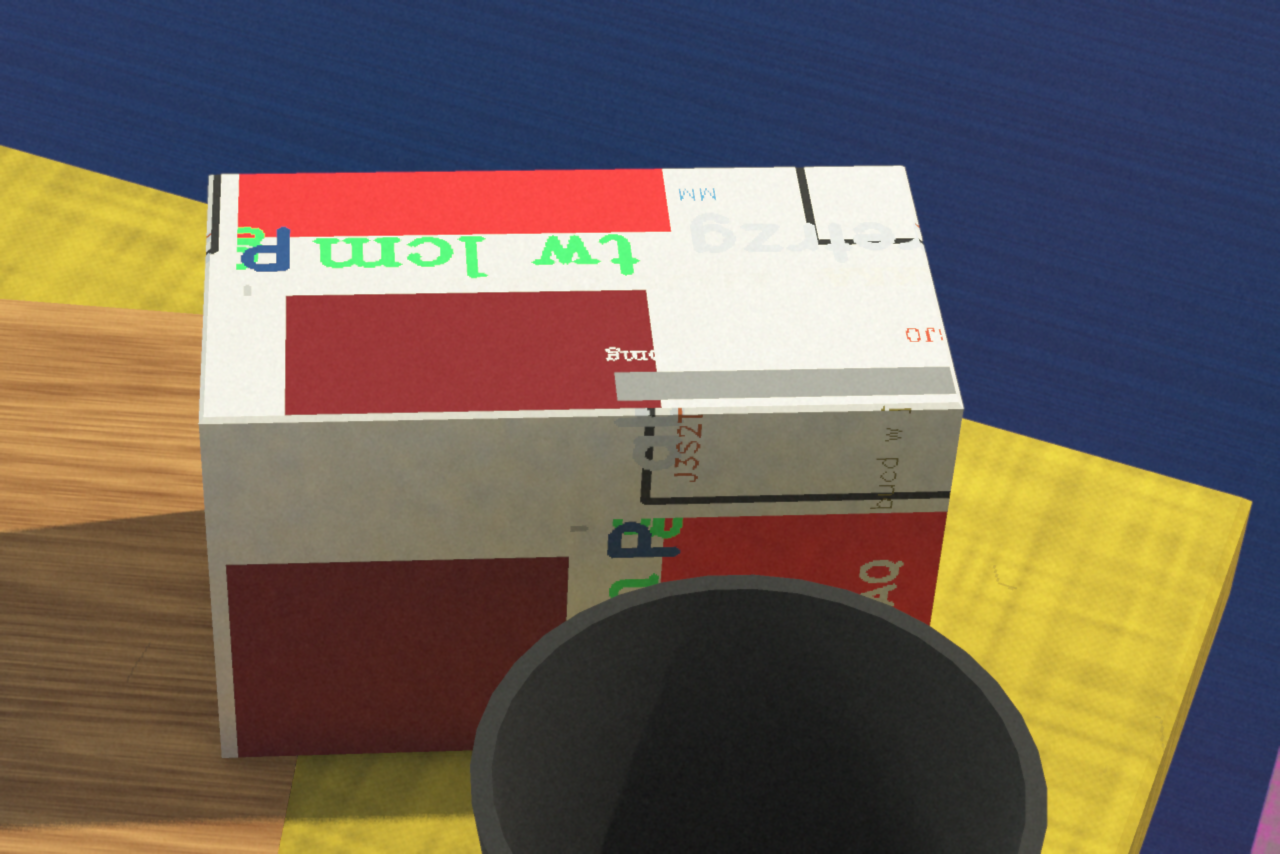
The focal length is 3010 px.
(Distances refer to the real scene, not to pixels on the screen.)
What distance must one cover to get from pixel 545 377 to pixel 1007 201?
477 mm

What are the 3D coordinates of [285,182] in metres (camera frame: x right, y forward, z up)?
(-0.061, 0.522, 0.042)

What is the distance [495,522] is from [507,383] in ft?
0.081

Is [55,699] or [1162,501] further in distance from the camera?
[1162,501]

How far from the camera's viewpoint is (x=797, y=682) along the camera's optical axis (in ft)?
1.485

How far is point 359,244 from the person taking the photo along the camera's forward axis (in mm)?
510

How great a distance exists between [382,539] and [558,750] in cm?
6.7

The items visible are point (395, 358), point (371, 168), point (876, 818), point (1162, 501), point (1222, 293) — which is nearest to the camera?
point (876, 818)

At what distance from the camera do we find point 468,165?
101.4 cm

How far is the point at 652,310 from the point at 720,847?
90 millimetres

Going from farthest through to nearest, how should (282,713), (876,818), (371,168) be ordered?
(371,168), (282,713), (876,818)

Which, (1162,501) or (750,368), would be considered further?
(1162,501)

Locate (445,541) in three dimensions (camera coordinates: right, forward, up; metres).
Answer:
(-0.032, 0.496, -0.019)

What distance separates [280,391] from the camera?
480 mm

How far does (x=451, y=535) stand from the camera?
495 millimetres

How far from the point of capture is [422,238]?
1.678 feet

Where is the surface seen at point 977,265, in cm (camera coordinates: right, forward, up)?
(10.8, 96.1, 5.2)

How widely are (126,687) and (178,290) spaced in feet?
0.373

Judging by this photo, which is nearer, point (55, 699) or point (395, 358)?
point (395, 358)

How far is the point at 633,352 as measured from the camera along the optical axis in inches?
19.35

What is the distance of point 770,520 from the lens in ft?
1.637

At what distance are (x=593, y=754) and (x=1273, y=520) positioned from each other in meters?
0.571

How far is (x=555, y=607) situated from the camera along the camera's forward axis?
508 millimetres
